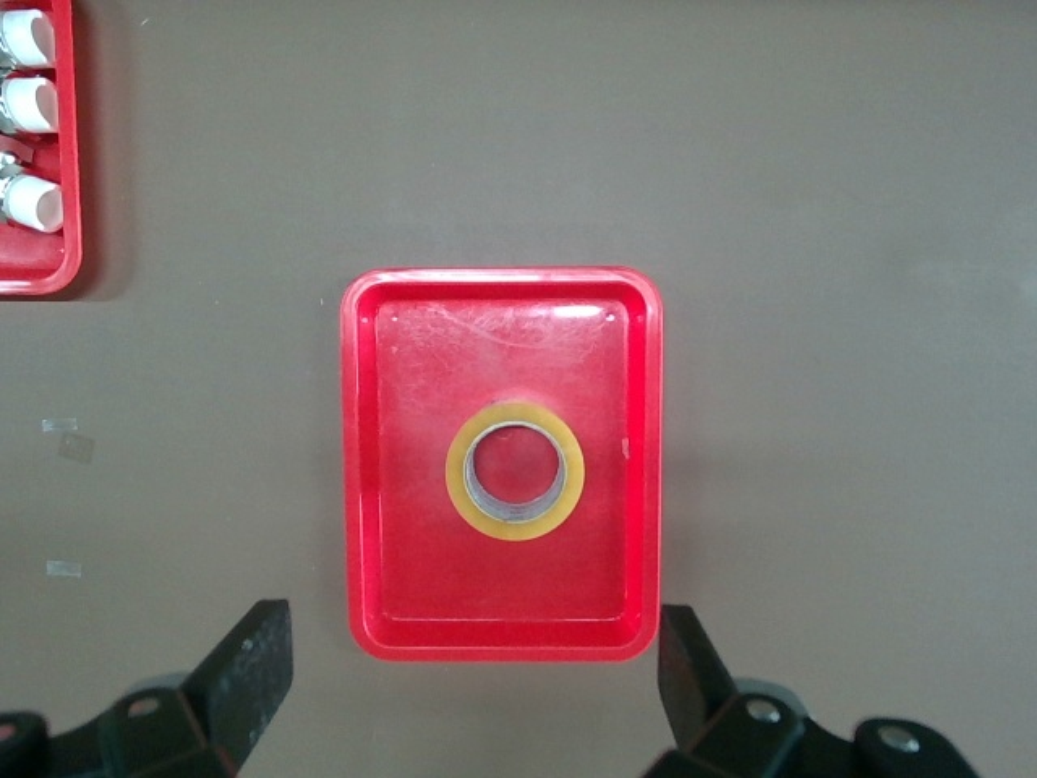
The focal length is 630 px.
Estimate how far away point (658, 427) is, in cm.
52.2
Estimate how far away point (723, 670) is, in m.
0.120
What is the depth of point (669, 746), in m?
0.570
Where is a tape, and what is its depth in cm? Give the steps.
Location: (503, 519)
Endpoints: (446, 471), (584, 471)
Size in pixels = 584 - 446 = 138 px
Real size ≈ 11.0 cm
Depth = focal length * real size / size in pixels = 630 * 11.0 / 138 = 50.2 cm
